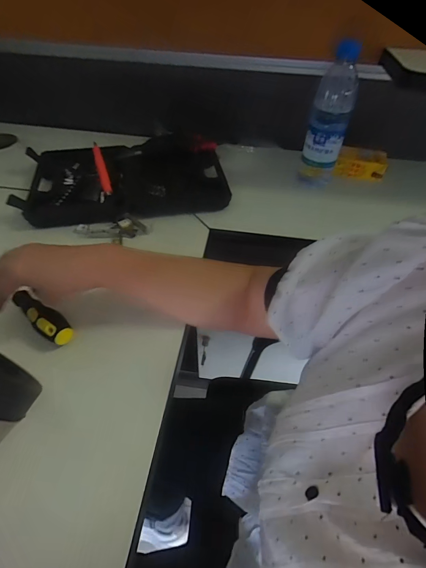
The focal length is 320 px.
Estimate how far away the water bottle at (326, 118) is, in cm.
54.6
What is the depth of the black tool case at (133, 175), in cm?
58.8
